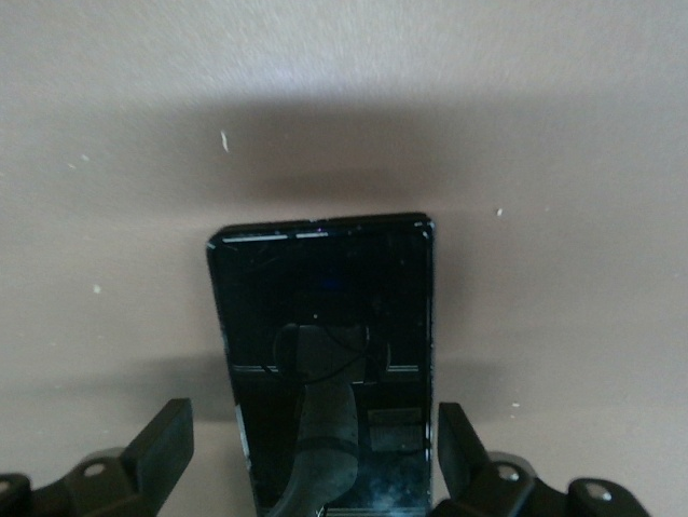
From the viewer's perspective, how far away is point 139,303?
14.5 centimetres

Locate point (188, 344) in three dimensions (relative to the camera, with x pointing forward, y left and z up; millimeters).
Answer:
(151, 56, -31)

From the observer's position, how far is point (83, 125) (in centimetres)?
12.4

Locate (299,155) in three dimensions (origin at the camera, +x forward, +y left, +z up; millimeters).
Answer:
(128, 14, 31)

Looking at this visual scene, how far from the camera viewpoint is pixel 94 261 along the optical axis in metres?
0.139

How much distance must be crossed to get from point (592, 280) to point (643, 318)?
27 mm

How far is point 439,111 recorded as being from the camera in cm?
12.4

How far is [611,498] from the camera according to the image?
0.092 metres

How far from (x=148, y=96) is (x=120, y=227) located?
0.042 meters

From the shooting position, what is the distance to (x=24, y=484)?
105mm

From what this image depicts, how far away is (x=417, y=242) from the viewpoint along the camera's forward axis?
0.121 meters

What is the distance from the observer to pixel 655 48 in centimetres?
11.9

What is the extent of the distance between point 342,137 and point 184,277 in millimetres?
70

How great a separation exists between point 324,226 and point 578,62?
8.8cm

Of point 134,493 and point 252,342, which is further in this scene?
point 252,342

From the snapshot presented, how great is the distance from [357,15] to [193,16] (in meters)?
0.045

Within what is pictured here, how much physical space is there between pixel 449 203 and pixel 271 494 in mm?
124

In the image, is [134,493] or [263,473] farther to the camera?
[263,473]

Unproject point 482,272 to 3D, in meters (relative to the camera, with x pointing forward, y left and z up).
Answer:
(0.143, -0.048, -0.005)

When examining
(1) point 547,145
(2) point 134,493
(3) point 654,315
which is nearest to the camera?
(2) point 134,493

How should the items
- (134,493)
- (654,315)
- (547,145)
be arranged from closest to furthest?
(134,493), (547,145), (654,315)

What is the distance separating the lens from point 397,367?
135 mm

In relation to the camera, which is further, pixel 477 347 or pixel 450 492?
pixel 477 347
